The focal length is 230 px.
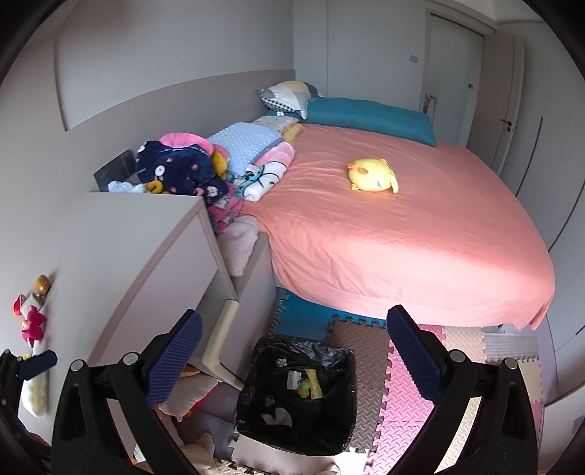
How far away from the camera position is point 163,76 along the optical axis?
598mm

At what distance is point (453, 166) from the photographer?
1.138 m

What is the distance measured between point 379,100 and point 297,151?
192.7cm

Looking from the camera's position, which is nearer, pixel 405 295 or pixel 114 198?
pixel 114 198

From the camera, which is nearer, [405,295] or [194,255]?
[194,255]

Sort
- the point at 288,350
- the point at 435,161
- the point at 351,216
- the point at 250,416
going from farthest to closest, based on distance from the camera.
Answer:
the point at 435,161 > the point at 351,216 > the point at 288,350 > the point at 250,416

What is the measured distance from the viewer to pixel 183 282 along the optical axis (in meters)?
0.354

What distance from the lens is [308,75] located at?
2.140 m

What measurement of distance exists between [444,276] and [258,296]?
677 mm

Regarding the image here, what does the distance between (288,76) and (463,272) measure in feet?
8.042

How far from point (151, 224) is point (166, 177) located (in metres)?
0.305

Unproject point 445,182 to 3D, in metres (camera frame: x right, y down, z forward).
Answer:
(0.816, -0.347, 0.971)

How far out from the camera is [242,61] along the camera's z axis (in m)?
1.104

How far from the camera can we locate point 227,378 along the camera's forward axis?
57.6 centimetres

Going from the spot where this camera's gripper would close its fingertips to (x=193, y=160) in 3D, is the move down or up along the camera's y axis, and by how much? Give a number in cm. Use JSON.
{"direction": "up", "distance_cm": 28.2}

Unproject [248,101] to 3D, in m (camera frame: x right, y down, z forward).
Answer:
(-0.323, -1.035, 1.334)

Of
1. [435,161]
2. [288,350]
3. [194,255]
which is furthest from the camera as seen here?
[435,161]

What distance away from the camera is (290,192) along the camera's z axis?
86.0cm

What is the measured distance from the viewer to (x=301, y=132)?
1.449 meters

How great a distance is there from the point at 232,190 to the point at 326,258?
39.7cm

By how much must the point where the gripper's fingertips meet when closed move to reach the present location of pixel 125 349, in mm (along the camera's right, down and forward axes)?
(-230, 103, 87)

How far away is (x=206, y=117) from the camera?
96.8cm

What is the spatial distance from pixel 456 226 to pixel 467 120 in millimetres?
3667

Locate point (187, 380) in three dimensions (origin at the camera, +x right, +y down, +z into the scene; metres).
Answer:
(-0.404, 0.503, 0.666)

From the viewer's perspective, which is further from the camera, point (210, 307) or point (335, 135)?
point (335, 135)

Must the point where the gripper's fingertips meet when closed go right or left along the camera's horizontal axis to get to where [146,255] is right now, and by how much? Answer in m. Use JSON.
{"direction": "left", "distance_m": 0.211}

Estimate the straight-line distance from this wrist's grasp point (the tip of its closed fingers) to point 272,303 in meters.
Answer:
0.876
